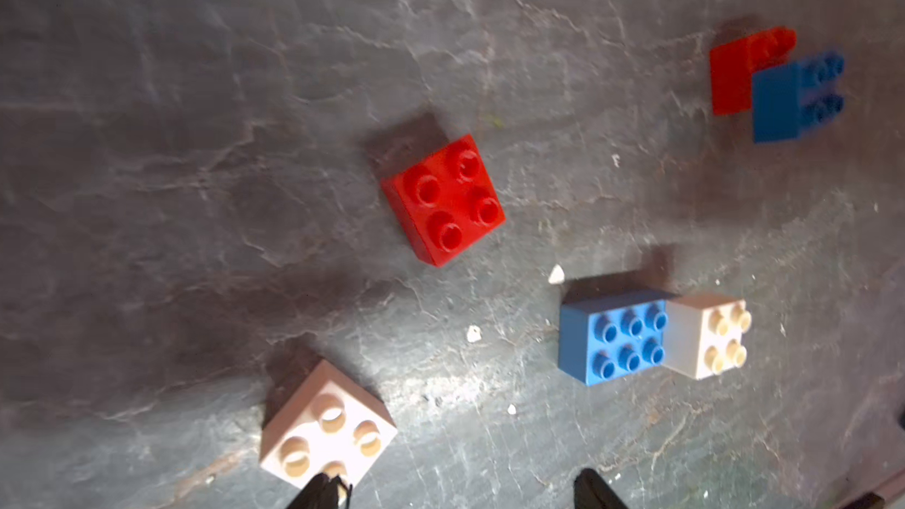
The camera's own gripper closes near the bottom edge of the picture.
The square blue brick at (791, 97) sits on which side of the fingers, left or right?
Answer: right
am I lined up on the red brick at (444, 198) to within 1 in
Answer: no
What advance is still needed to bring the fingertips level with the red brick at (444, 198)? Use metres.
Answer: 0.060 m
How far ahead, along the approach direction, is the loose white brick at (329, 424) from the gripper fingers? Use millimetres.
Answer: 25 mm
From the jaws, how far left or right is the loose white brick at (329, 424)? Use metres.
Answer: left by 0.041 m
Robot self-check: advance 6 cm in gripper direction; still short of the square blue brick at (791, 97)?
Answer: yes
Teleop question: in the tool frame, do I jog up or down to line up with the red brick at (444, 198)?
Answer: up
